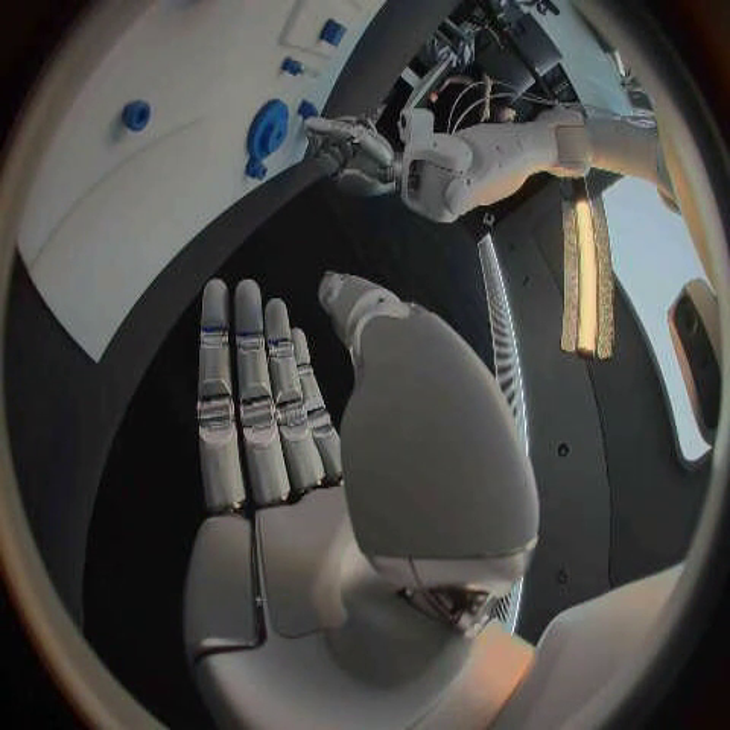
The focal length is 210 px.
spatial distance the spot at (534,332) to the spot at (242,216) (inches) ... 80.5
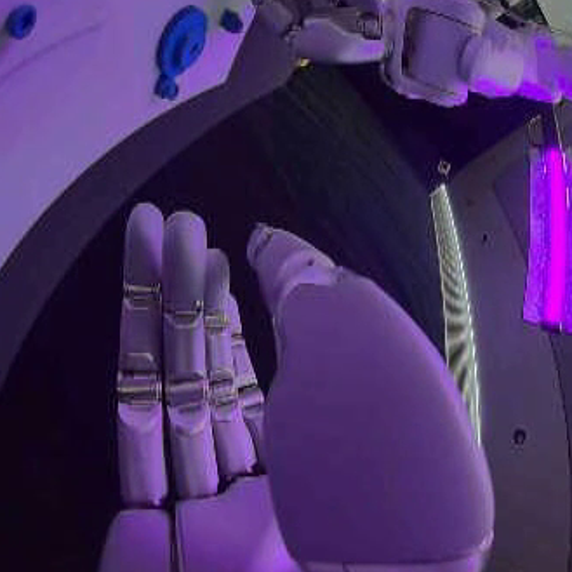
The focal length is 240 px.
spatial distance the spot at (119,166) to the spot at (160,134) (inches) ... 3.0
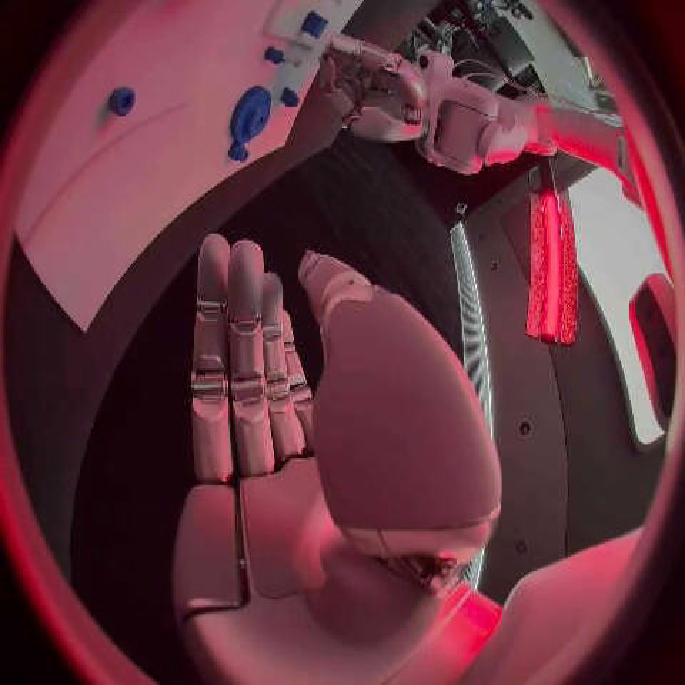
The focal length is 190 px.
spatial distance the spot at (283,141) to the spot at (216,187) (inches) ... 6.7
